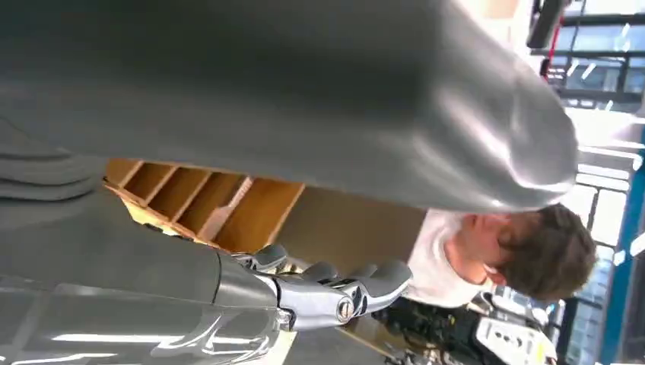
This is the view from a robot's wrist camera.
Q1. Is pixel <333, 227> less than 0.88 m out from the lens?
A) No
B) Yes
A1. B)

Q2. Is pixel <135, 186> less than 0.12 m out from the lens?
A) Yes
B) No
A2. B)

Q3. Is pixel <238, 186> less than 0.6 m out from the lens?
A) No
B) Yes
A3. B)

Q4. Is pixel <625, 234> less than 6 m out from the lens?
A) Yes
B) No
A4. A)

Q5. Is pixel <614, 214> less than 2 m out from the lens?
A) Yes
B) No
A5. B)

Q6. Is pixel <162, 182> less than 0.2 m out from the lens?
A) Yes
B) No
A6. B)

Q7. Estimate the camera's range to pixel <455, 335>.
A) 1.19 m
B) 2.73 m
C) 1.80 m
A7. C)

